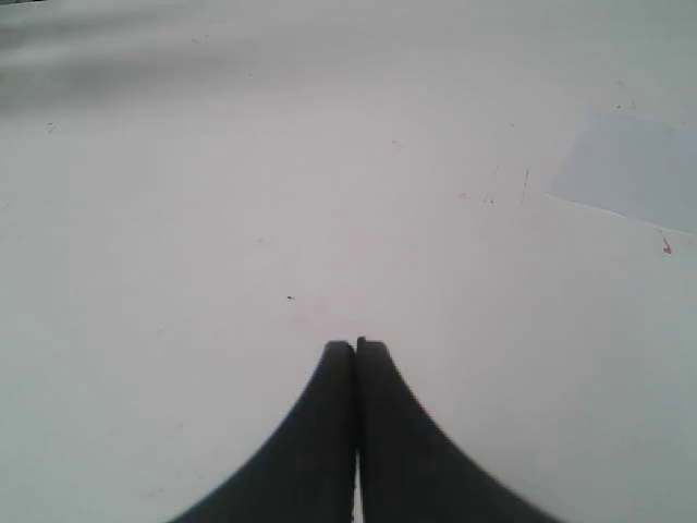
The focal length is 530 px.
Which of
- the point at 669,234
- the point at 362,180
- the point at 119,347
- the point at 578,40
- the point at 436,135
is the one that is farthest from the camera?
the point at 578,40

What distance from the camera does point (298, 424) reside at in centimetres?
8.2

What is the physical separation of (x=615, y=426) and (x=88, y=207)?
32.8 centimetres

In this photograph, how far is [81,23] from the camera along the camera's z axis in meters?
0.602

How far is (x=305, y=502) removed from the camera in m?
0.062

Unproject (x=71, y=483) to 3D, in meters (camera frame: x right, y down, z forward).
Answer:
(-0.115, 0.102, 0.225)

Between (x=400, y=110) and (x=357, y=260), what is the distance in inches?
6.61

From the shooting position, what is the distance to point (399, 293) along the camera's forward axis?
0.288m

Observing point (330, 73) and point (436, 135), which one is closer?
point (436, 135)

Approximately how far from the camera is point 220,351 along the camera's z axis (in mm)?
269

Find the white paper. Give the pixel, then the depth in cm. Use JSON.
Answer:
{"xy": [637, 169], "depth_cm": 35.0}

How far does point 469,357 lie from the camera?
0.257m

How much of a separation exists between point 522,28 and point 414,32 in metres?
0.104

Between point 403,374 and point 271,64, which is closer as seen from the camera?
point 403,374

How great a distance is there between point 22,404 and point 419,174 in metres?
0.259

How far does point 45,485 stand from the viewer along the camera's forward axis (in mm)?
225

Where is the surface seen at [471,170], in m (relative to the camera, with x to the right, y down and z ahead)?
(0.084, -0.045, 0.362)

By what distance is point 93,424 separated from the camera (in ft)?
0.801
